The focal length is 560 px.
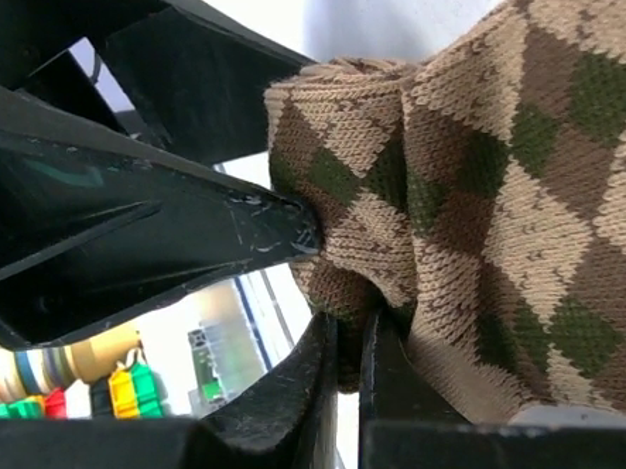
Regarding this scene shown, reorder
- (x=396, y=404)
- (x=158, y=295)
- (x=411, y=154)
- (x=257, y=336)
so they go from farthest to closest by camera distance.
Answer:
(x=257, y=336)
(x=158, y=295)
(x=411, y=154)
(x=396, y=404)

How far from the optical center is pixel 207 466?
1.43 inches

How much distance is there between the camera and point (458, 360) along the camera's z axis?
0.393 ft

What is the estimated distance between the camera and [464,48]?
0.098 meters

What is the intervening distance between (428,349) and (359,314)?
1.9cm

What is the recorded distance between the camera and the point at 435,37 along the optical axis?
131mm

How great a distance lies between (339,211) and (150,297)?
53mm

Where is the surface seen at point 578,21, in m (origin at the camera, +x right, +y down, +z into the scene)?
(0.040, -0.032, 0.080)

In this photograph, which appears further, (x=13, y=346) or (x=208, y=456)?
(x=13, y=346)

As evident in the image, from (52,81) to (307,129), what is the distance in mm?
101

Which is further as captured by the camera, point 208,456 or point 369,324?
point 369,324

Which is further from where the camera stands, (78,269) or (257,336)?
(257,336)

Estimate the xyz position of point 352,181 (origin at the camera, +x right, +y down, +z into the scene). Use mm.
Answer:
(9, -11, 118)

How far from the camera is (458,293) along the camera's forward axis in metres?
0.114

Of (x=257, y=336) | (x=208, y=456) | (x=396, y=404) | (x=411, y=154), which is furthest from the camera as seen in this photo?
(x=257, y=336)

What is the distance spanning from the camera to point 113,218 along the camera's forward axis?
5.18 inches

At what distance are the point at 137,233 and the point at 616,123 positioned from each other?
10.5cm

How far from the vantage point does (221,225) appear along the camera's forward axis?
0.129 m

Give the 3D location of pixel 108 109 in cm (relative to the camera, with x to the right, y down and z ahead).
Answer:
(-6.8, -4.2, 19.6)

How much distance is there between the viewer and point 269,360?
427 millimetres

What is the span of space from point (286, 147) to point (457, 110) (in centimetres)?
4.2

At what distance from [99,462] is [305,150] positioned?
96 millimetres

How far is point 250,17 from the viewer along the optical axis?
0.266 m
